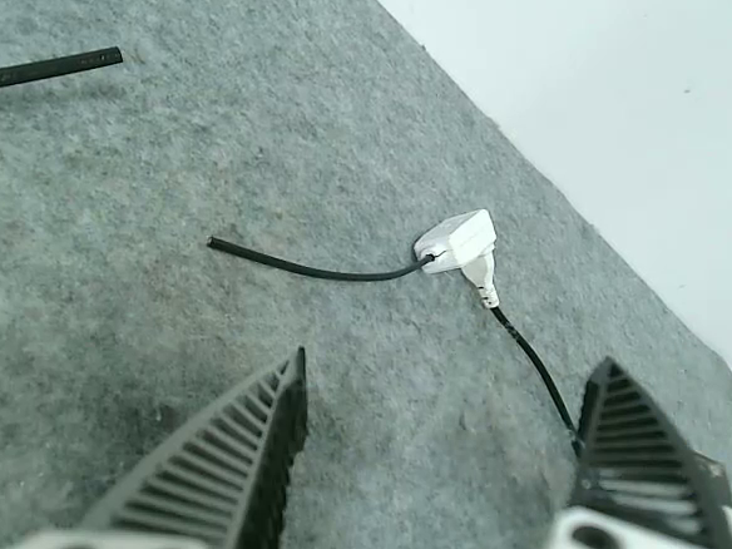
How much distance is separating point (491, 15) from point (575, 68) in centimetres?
7.9

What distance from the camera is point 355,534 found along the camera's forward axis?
216mm

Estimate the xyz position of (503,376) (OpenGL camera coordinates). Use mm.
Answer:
(81, -60, -333)

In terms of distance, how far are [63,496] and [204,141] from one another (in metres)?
0.15

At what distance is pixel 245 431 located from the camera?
0.302ft

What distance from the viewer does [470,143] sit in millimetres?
431

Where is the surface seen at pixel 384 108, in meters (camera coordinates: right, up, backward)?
(0.012, 0.105, -0.358)

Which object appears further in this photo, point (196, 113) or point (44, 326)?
point (196, 113)

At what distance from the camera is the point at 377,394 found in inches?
9.98

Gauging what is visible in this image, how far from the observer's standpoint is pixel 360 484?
0.23 m

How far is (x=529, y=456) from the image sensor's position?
1.049 feet

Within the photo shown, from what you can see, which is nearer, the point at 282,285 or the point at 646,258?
the point at 282,285

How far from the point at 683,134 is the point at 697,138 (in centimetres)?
1.2

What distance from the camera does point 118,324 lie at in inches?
7.17

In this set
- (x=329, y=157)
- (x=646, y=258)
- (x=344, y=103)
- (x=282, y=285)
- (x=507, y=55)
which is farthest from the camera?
(x=646, y=258)

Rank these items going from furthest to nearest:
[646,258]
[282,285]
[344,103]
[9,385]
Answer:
[646,258] > [344,103] > [282,285] > [9,385]

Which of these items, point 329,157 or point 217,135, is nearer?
point 217,135

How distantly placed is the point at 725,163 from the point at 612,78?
135mm

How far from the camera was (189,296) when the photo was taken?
20.5cm

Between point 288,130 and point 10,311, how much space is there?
6.24 inches

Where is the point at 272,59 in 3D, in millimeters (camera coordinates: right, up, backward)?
(-49, 113, -295)

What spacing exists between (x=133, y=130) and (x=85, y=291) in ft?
0.23

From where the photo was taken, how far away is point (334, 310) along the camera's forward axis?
0.837ft
